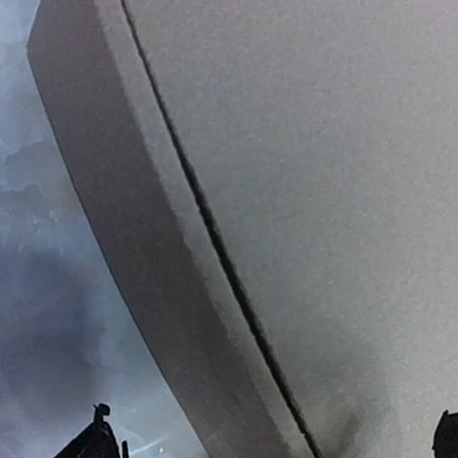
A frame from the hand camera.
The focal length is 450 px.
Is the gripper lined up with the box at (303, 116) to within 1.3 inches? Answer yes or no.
No

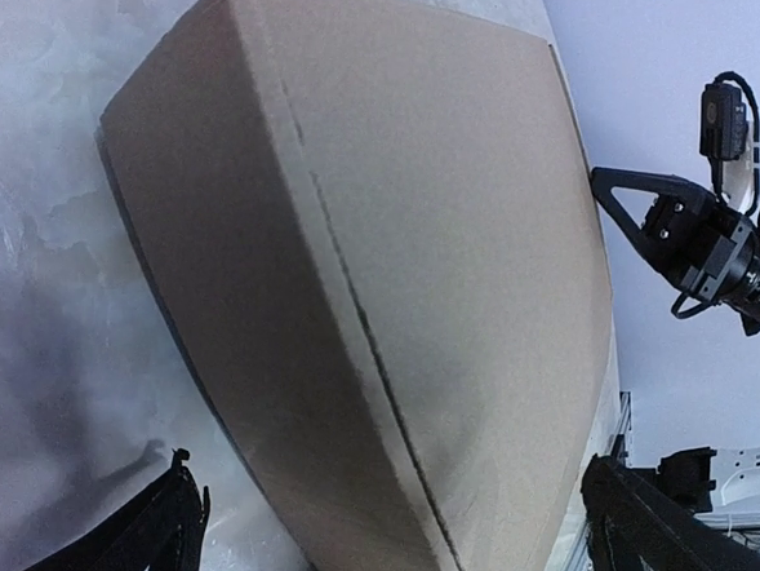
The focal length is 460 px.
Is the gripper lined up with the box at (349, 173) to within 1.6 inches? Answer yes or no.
No

